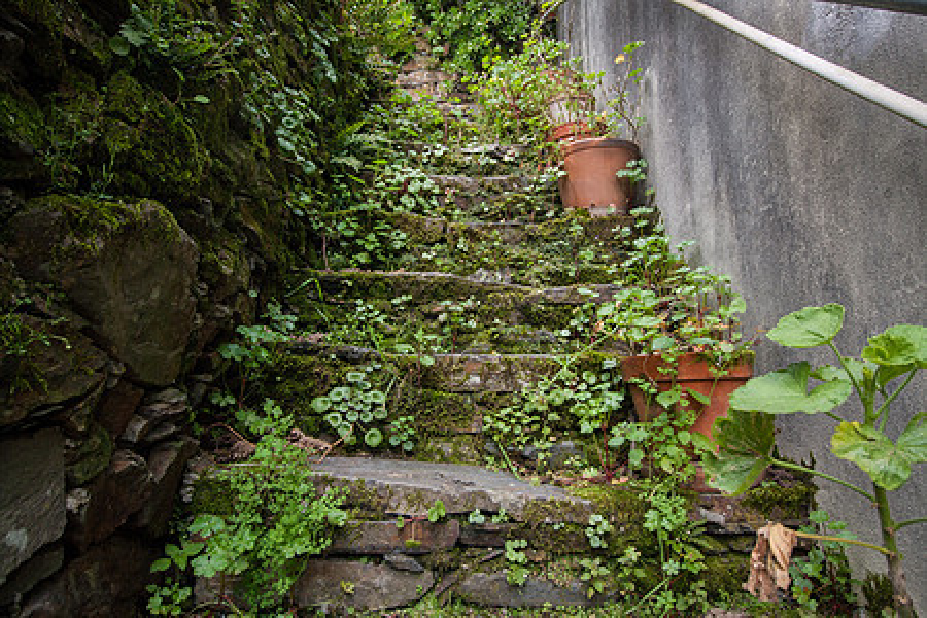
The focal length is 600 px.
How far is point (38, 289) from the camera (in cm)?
88.4
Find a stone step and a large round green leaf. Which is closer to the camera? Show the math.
Stone step: pixel (429, 398), depth ≈ 142.0 cm
Large round green leaf: pixel (790, 392), depth ≈ 86.1 cm
Comparison: 86.1 < 142.0
Closer to the camera: large round green leaf
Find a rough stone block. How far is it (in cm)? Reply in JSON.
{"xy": [450, 491], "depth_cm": 114.5}
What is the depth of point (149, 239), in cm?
103.7
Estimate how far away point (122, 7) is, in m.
1.128
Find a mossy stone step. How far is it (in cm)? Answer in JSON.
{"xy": [448, 312], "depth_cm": 166.3}
